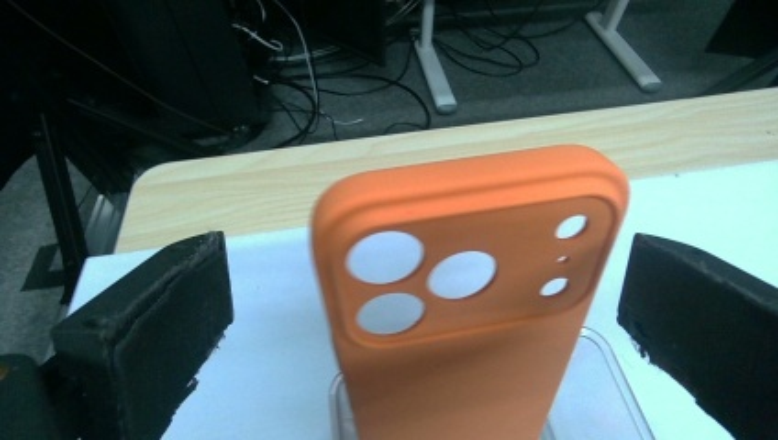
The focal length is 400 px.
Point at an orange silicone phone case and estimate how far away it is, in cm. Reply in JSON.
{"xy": [457, 301], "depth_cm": 9.9}
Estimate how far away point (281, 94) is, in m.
1.375
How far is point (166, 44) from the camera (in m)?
0.982
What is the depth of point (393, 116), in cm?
131.9
